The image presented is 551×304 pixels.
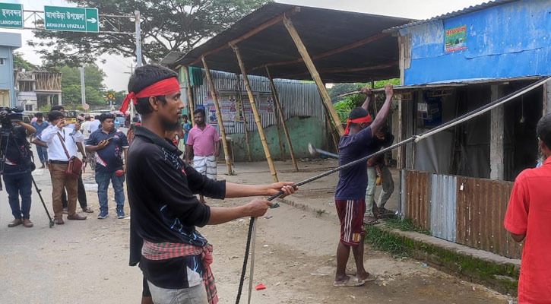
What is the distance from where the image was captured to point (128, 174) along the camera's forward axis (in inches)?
84.0

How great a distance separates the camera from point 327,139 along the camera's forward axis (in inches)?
647

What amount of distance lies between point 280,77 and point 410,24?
8.38 meters

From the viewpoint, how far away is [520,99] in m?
6.38

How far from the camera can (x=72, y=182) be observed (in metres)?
7.69

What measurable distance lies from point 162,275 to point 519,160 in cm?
649

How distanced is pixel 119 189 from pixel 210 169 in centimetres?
164

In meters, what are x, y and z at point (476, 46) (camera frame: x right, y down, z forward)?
(2.37, -1.24, 5.18)

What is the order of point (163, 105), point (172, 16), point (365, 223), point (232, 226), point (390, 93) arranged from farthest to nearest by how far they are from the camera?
1. point (172, 16)
2. point (232, 226)
3. point (365, 223)
4. point (390, 93)
5. point (163, 105)

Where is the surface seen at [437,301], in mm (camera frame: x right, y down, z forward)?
(1543, 1423, 4195)

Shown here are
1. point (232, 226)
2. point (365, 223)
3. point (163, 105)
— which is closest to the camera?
point (163, 105)

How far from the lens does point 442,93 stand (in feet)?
20.6

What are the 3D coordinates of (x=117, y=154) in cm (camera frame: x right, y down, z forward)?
(-278, 5, 773)

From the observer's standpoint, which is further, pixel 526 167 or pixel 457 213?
pixel 526 167

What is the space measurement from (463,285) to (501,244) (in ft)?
1.97

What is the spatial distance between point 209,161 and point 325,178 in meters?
3.70

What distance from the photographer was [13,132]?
7062 millimetres

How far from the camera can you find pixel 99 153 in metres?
7.61

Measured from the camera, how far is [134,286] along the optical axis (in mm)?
4695

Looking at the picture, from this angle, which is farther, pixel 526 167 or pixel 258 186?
pixel 526 167

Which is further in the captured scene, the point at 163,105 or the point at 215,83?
the point at 215,83

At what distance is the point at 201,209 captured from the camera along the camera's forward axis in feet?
7.06

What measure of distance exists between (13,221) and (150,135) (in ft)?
21.5
